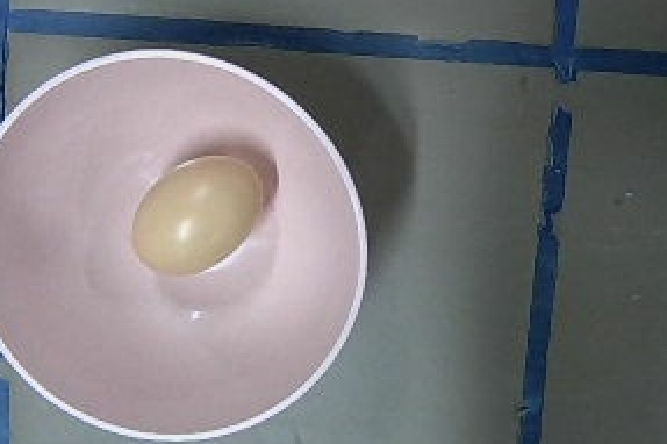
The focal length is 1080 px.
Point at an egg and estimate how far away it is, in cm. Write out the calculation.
Location: (196, 217)
Endpoints: (146, 265), (247, 165)
Span in pixels = √((247 - 146)² + (265 - 165)²) = 142 px
Real span ≈ 5.7 cm
Depth = focal length × real span / span in pixels = 1080 × 5.7 / 142 = 43.4 cm
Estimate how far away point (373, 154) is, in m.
0.465
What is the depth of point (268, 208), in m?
0.456
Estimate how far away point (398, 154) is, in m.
0.465
